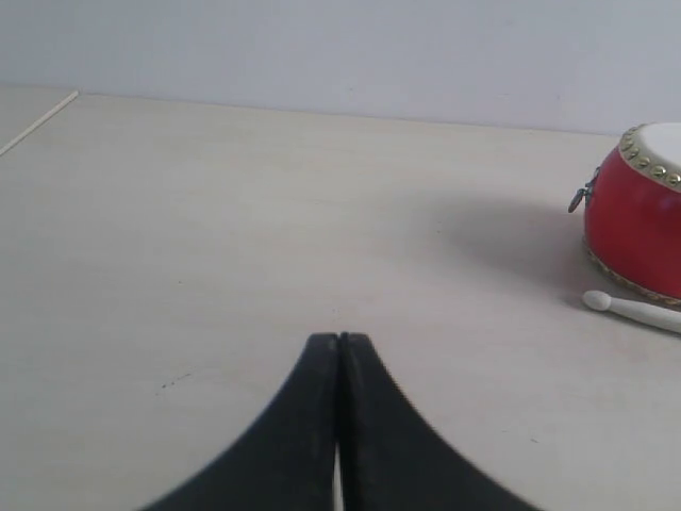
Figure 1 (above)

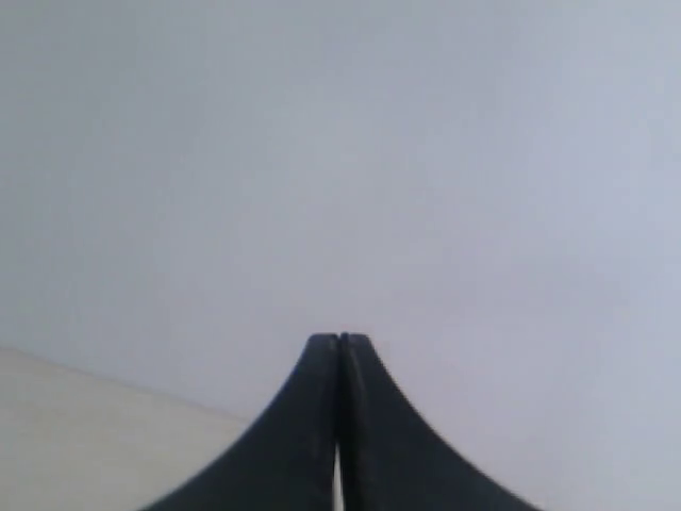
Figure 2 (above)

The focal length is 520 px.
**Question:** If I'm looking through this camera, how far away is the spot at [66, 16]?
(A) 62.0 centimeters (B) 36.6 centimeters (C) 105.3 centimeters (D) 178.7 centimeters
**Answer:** A

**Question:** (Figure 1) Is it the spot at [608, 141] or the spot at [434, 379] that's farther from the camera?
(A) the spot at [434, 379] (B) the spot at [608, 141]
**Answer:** B

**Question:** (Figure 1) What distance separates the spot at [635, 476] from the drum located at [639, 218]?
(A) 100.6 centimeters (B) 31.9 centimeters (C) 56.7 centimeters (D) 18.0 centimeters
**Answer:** D

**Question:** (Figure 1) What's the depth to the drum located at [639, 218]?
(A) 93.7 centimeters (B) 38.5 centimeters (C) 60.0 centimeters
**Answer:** B

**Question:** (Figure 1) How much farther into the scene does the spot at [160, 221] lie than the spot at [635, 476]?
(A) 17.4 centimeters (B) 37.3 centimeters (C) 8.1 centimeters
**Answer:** A

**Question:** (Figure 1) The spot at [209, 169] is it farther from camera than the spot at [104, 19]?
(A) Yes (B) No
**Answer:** B

